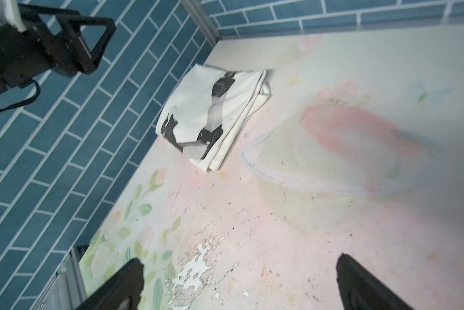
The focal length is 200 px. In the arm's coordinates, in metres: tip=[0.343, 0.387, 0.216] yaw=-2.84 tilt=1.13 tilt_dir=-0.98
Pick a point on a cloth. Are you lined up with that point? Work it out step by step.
Cloth: at (215, 98)
Where the gripper would land if it went straight down: (319, 280)
Gap right in the image ≈ -0.153 m
Gap up in the image ≈ 0.346 m
Image right, in the arm's axes = (cos(yaw), sin(yaw)) = (cos(-2.84), sin(-2.84)) = (-0.955, -0.297)
Image up, in the arm's axes = (-sin(yaw), cos(yaw)) = (0.297, -0.955)
Move = gap right · image right + gap up · image up = -0.153 · (-0.955, -0.297) + 0.346 · (0.297, -0.955) = (0.249, -0.285) m
Target = tip + move = (0.343, 0.387) + (0.249, -0.285) = (0.592, 0.102) m
Length of the move = √(0.249² + (-0.285)²) = 0.378 m
Lined up (within 0.02 m)? 0.378 ≥ 0.02, so no
